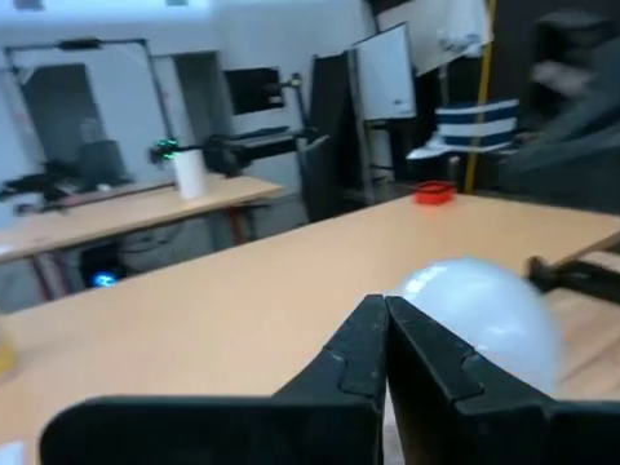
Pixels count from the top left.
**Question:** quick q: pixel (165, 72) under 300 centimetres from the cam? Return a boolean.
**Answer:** False

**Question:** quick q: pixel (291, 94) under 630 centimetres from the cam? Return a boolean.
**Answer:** True

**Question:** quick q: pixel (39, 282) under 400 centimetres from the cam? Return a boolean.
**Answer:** True

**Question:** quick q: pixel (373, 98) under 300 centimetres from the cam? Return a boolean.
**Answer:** False

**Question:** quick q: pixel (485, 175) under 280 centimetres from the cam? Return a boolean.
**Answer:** True

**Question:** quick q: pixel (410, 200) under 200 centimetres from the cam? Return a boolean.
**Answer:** True

